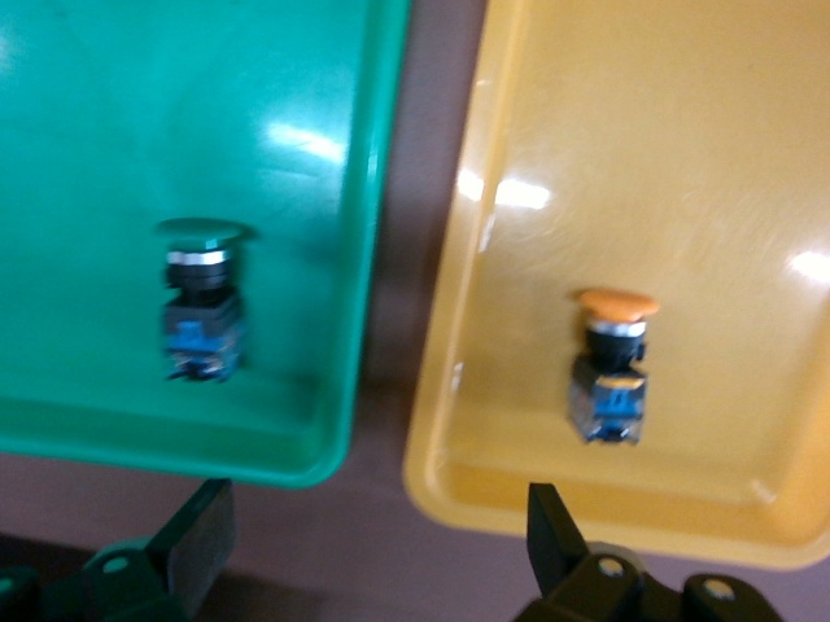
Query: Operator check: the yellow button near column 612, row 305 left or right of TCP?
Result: Right.
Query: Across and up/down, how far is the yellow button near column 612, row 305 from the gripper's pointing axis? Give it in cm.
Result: Right by 11.2 cm, then up by 5.2 cm.
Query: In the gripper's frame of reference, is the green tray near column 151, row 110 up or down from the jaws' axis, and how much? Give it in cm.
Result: Up by 15.1 cm.
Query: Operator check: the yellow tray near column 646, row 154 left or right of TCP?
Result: Right.
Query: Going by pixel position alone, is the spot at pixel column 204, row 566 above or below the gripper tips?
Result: Below.
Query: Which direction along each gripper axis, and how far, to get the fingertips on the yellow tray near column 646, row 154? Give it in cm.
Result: Right by 13.2 cm, then up by 13.1 cm, then forward by 11.4 cm.
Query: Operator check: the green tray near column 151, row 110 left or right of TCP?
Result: Left.
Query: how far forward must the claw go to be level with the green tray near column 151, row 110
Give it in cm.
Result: ~10.7 cm.
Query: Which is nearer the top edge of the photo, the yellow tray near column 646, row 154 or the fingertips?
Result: The yellow tray near column 646, row 154.
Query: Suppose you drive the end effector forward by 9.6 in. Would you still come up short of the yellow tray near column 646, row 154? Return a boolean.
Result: False
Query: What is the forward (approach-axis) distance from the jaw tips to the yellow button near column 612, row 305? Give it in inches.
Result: ~4.0 in.
